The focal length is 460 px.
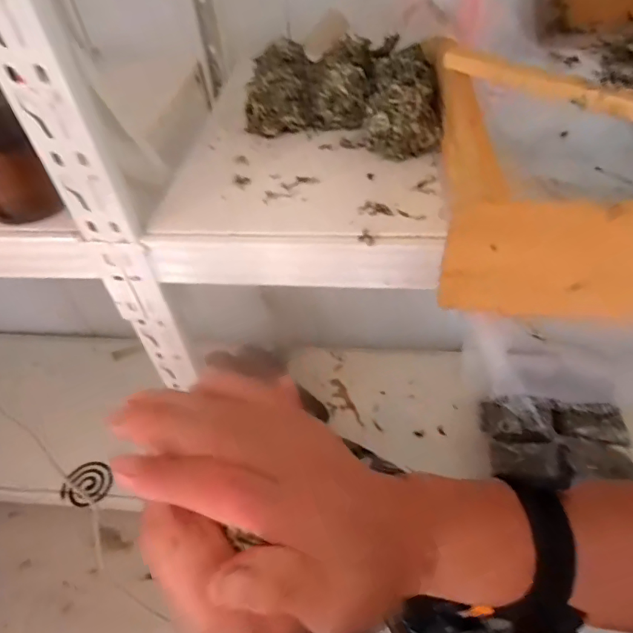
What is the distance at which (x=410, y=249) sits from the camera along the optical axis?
36.5 centimetres

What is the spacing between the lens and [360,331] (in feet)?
3.57

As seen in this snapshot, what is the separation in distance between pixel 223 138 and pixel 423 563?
432 millimetres

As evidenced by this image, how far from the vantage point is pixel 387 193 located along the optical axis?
40.4cm

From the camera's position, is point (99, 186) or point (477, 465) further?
point (477, 465)

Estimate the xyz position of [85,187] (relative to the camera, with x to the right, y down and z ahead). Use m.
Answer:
(-0.174, -0.097, 0.351)

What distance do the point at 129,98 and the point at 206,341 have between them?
489 mm

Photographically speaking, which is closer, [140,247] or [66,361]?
[140,247]

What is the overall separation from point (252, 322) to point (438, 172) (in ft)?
2.30

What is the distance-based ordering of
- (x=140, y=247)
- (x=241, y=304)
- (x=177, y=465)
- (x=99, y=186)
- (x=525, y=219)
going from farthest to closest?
1. (x=241, y=304)
2. (x=140, y=247)
3. (x=99, y=186)
4. (x=525, y=219)
5. (x=177, y=465)

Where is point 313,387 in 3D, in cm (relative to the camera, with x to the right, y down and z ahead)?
(-0.6, 15.7, 102.4)

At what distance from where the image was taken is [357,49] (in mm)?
485

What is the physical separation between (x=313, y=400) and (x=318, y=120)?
0.60 metres

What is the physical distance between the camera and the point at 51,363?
1.06m

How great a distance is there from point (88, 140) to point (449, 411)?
0.83 meters

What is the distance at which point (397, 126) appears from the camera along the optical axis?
412 millimetres

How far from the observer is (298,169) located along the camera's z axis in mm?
436

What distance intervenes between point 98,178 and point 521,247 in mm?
294

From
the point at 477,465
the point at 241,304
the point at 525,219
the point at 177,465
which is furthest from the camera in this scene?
the point at 241,304

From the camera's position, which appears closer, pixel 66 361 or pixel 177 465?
pixel 177 465

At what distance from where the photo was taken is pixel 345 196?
403mm

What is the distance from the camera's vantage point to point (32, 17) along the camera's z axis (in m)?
0.26

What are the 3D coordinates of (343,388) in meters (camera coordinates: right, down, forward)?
(0.060, 0.162, 1.044)
